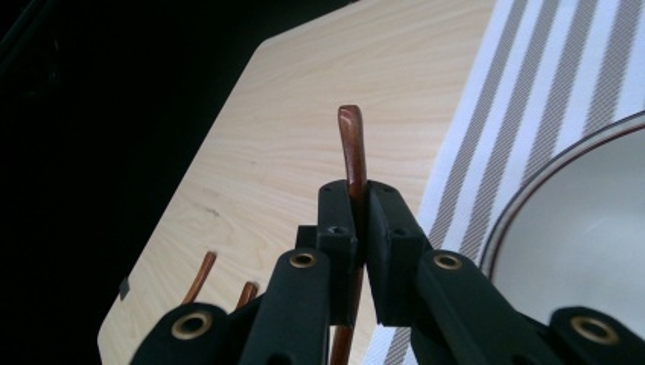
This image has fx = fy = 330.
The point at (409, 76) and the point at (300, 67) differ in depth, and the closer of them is the point at (409, 76).
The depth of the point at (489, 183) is 8 inches.
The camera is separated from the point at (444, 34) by 12 inches.
